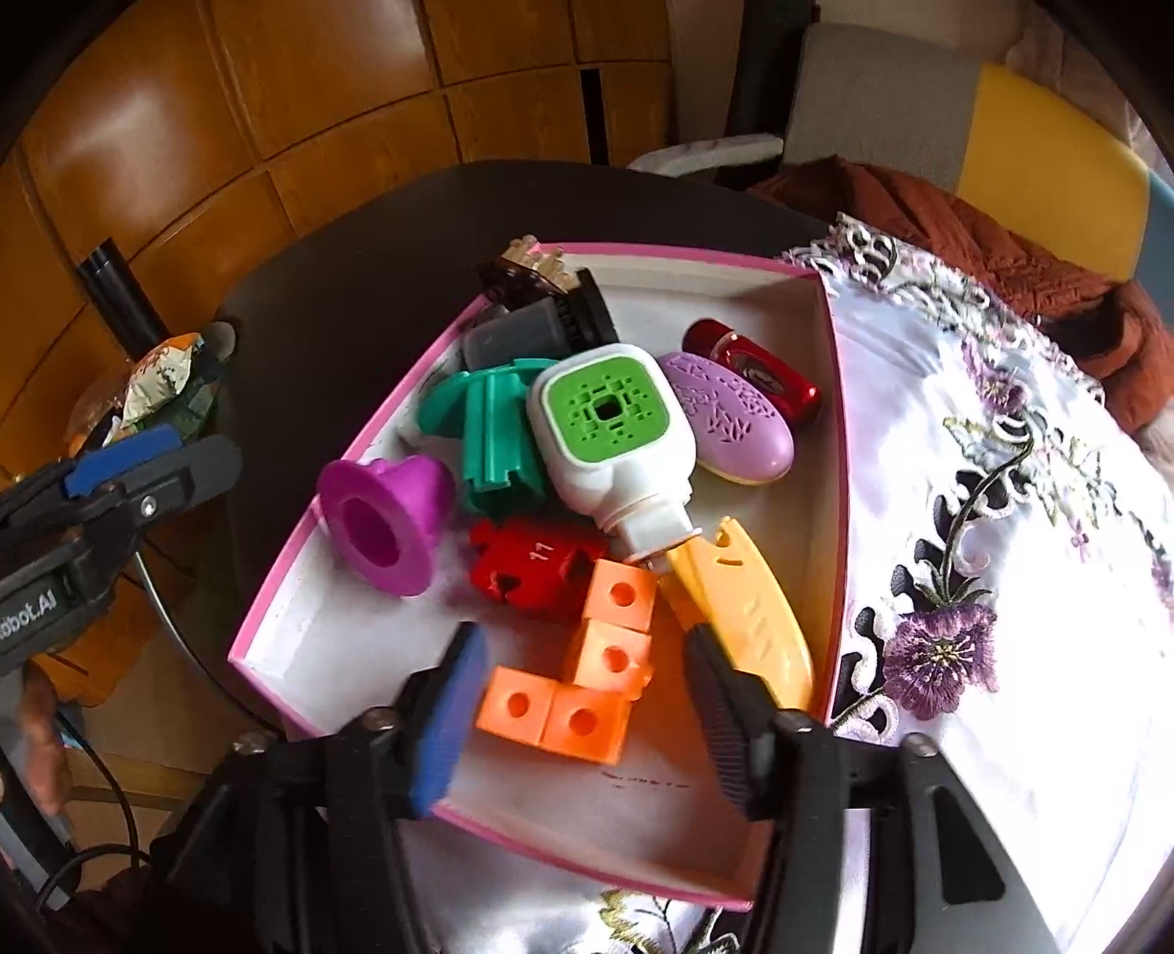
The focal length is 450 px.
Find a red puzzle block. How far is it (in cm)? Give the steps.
Position in the image: (536, 562)
Opposite edges: (523, 612), (544, 520)
Size in pixels = √((544 − 523)² + (612 − 520)²) = 94 px
Actual size ≈ 3.2 cm
Distance from the camera = focal length × actual size / size in pixels = 450 × 3.2 / 94 = 15.3 cm
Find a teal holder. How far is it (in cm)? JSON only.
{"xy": [484, 434], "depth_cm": 15.6}
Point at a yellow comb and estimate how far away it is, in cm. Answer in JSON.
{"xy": [740, 610], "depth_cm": 11.9}
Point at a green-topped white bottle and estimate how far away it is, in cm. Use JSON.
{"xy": [612, 434], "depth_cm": 14.0}
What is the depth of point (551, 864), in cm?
8.6
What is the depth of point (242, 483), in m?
0.229
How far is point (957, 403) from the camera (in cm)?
18.8
